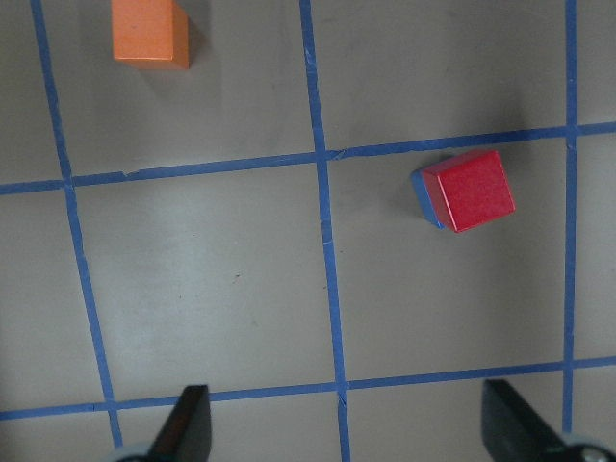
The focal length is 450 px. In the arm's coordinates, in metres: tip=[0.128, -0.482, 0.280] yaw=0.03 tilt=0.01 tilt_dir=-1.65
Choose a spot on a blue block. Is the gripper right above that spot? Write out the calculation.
Blue block: pixel (416, 177)
Going straight down, the gripper lands at: (324, 256)
Offset right in the picture ≈ 0.084 m
Offset up in the picture ≈ 0.076 m
Picture right, in the arm's axes = (cos(yaw), sin(yaw)) = (cos(0.03), sin(0.03)) = (1.000, 0.030)
Picture up, in the arm's axes = (-sin(yaw), cos(yaw)) = (-0.030, 1.000)
Move = offset right × picture right + offset up × picture up = 0.084 × (1.000, 0.030) + 0.076 × (-0.030, 1.000) = (0.082, 0.079) m
Target = tip + move = (0.128, -0.482) + (0.082, 0.079) = (0.210, -0.403) m
Distance to move = √(0.082² + 0.079²) = 0.114 m
Lined up (within 0.02 m)? 0.114 ≥ 0.02, so no
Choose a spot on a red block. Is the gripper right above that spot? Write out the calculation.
Red block: pixel (467, 187)
Going straight down, the gripper lands at: (324, 256)
Offset right in the picture ≈ 0.108 m
Offset up in the picture ≈ 0.068 m
Picture right, in the arm's axes = (cos(yaw), sin(yaw)) = (cos(0.03), sin(0.03)) = (1.000, 0.030)
Picture up, in the arm's axes = (-sin(yaw), cos(yaw)) = (-0.030, 1.000)
Move = offset right × picture right + offset up × picture up = 0.108 × (1.000, 0.030) + 0.068 × (-0.030, 1.000) = (0.106, 0.071) m
Target = tip + move = (0.128, -0.482) + (0.106, 0.071) = (0.234, -0.411) m
Distance to move = √(0.106² + 0.071²) = 0.128 m
Lined up (within 0.02 m)? 0.128 ≥ 0.02, so no
